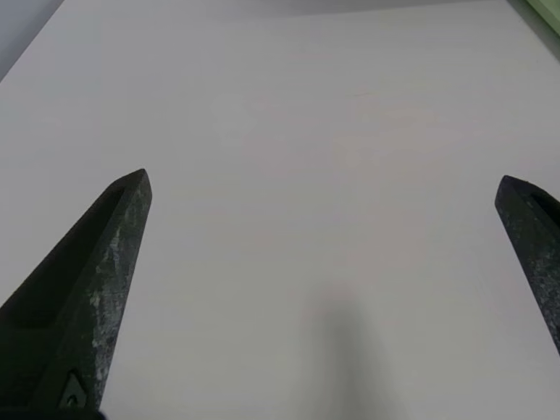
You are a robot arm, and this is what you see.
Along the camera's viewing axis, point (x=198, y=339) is 19.4 centimeters out.
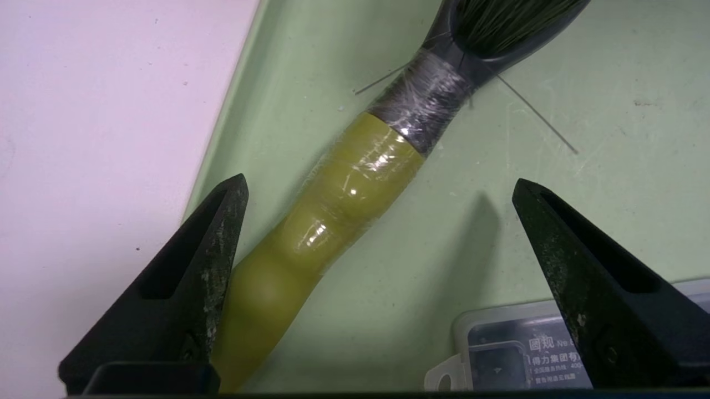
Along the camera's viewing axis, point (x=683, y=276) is 14.0 centimeters out.
